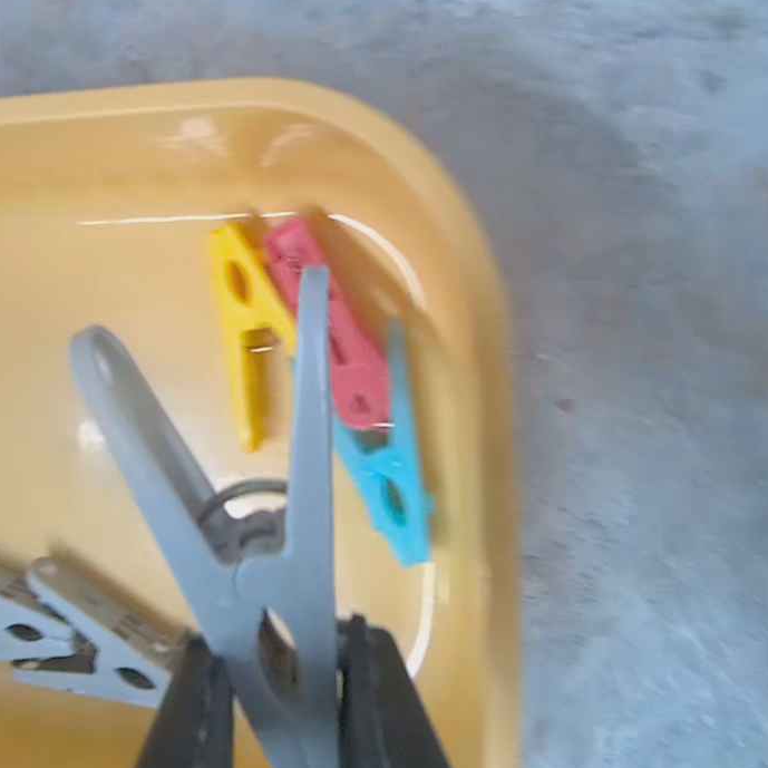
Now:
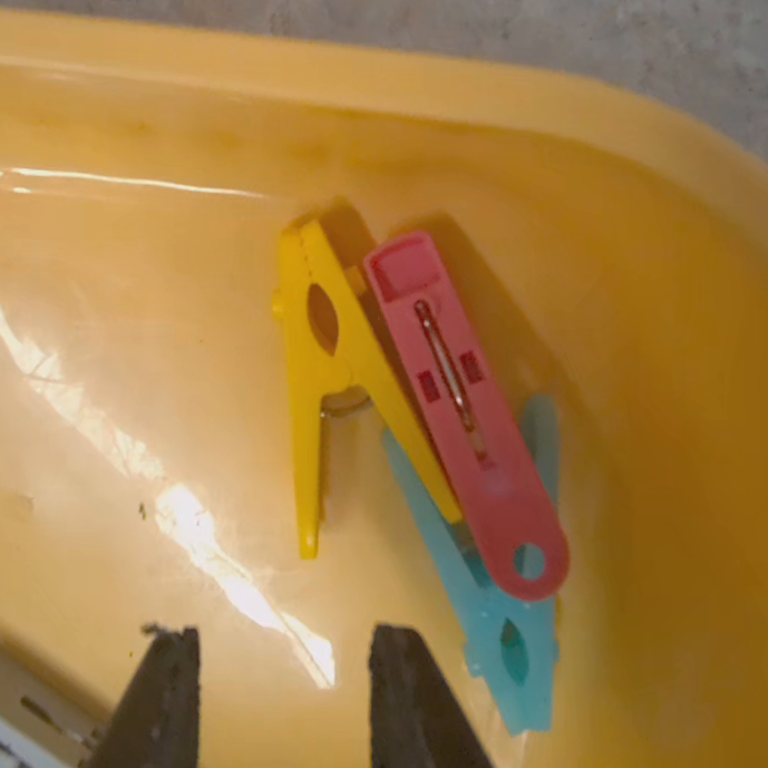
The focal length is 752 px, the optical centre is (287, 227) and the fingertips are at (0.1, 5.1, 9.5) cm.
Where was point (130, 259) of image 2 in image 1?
[125, 268]
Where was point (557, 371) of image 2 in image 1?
[405, 300]
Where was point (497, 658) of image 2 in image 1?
[384, 507]
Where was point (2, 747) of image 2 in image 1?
[63, 619]
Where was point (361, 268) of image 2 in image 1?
[262, 245]
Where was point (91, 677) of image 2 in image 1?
[122, 570]
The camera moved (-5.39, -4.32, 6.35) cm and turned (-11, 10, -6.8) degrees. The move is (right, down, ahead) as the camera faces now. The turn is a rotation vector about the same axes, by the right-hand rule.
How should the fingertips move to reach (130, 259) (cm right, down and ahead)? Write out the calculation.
In image 1: (125, 268)
Lens distortion: small
Corrected for the turn = (125, 268) rotated by (11, -10, 6.8) degrees = (-17, 92)
Shift in y = 92 − 259 = -167 px
Pixels from centre = 92 − 227 = -135 px
Depth = (focal length × move down − pixels from centre × move ahead) / shift = (752 × (-4.32) − (-135) × 6.35) / (-167) = (-3248.64 − (-857.25)) / (-167) = -2391.39 / (-167) = 14.3 cm
Right of the camera = (x − centre x) × depth / focal length = (130 − 287) × 14.3 / 752 = -3.0 cm
Down from the camera = (y − centre y) × depth / focal length = (259 − 227) × 14.3 / 752 = 0.6 cm
From the fingertips = (right, down, depth) − fingertips = (-3.0, 0.6, 14.3) − (0.1, 5.1, 9.5) = (-3.1, -4.5, 4.8) cm
Would closing now pinch that exact spot? no
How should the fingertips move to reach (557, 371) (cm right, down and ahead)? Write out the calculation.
In image 1: (405, 300)
Lens distortion: small
Corrected for the turn = (405, 300) rotated by (11, -10, 6.8) degrees = (272, 161)
Shift in x = 272 − 557 = -285 px
Pixels from centre = 272 − 287 = -15 px
Depth = (focal length × move right − pixels from centre × move ahead) / shift = (752 × (-5.39) − (-15) × 6.35) / (-285) = (-4053.28 − (-95.25)) / (-285) = -3958.03 / (-285) = 13.9 cm
Right of the camera ≈ 5.0 cm
Down from the camera ≈ 2.5 cm
From the fingertips = (right, down, depth) − fingertips = (5.0, 2.5, 13.9) − (0.1, 5.1, 9.5) = (4.9, -2.6, 4.4) cm
Would closing now pinch that exact spot? no
